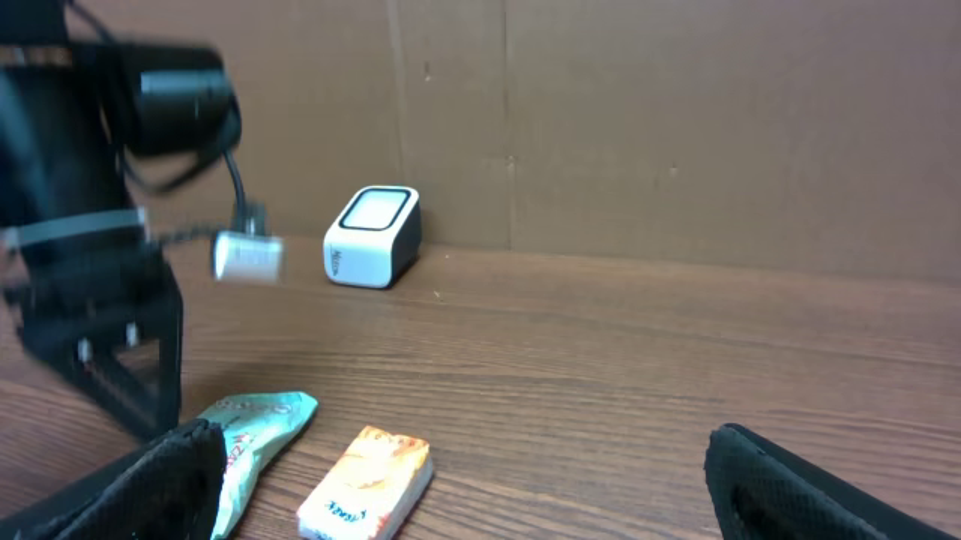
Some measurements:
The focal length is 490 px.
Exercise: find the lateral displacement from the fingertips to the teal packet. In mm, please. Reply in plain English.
The lateral offset of the teal packet from the gripper fingertips is 152 mm left.
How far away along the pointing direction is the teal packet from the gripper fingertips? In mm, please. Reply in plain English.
Measured along the approach axis, the fingertips are short of the teal packet by 193 mm.
